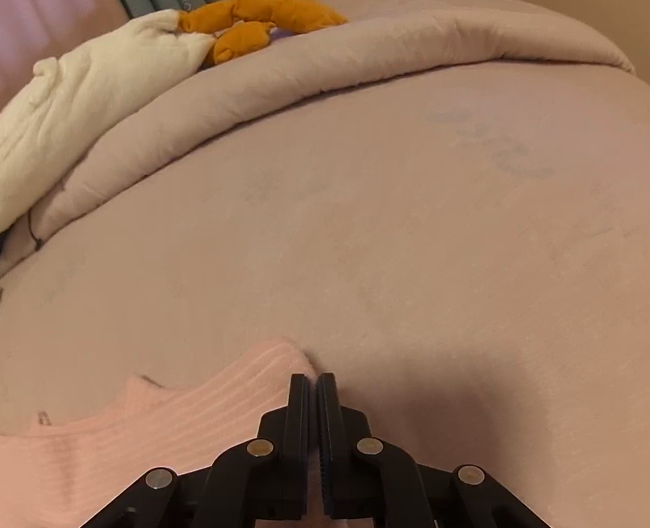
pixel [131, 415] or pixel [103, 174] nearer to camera Pixel [131, 415] and pixel [103, 174] differ in depth, and the closer of them is pixel [131, 415].
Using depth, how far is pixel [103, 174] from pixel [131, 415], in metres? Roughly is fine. Straight-line distance, pixel [103, 174] to pixel [131, 415]: 0.35 m.
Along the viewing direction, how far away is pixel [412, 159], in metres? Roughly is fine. From the lens, pixel [412, 159] is about 0.24 m away.
